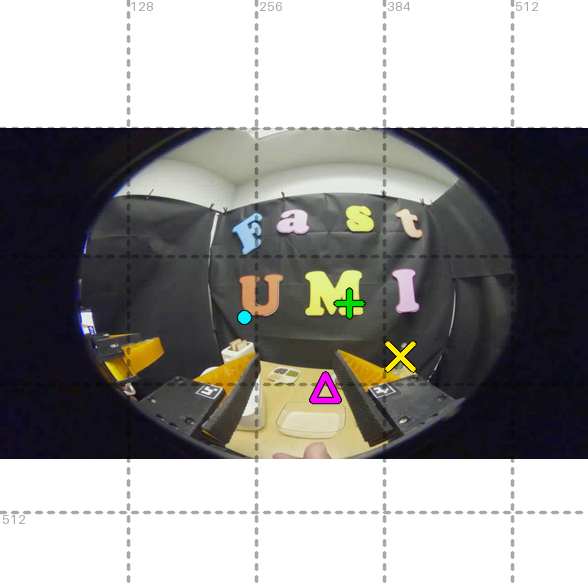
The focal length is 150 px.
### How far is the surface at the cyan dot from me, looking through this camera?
98.0 cm

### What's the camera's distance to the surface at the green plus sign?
84.9 cm

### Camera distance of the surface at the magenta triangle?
57.6 cm

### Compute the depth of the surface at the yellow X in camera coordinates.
53.5 cm

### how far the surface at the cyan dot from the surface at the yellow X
99.1 cm

